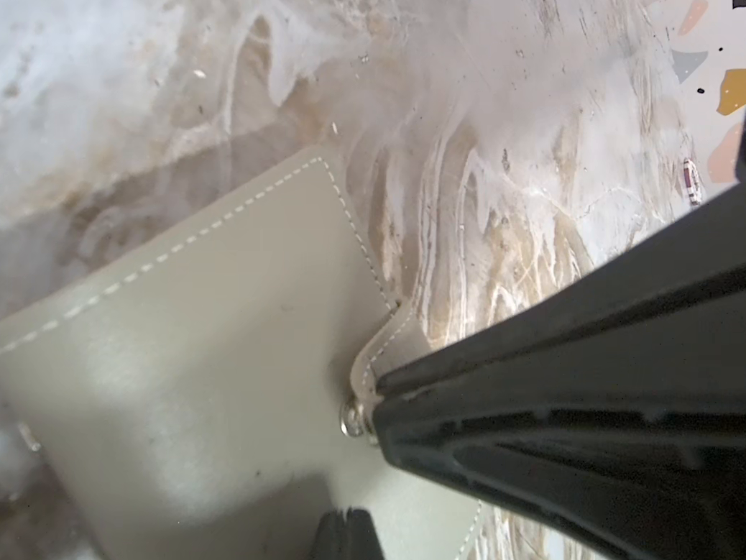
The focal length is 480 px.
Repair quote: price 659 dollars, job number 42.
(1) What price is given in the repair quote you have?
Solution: The price given is 659 dollars.
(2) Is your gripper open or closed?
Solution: It looks open, with a gap between its black fingers.
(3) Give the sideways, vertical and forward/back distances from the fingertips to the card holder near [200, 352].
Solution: Left 0.9 inches, up 1.5 inches, forward 0.2 inches
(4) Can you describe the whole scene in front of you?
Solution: A smooth grey-beige item with pale stitching along its edges lies on a marbled surface of white, grey and brown. A large black gripper finger comes in from the right and its tip is by the item's small strap and shiny metal fastener, while another dark tip shows at the bottom. In the top right corner there is a pale area with coloured patches in mustard, pink and grey.
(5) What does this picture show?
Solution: It shows a stitched, leather-like grey-beige item with a small strap and a metal fastener on a marbled surface, with black gripper fingers reaching over it.
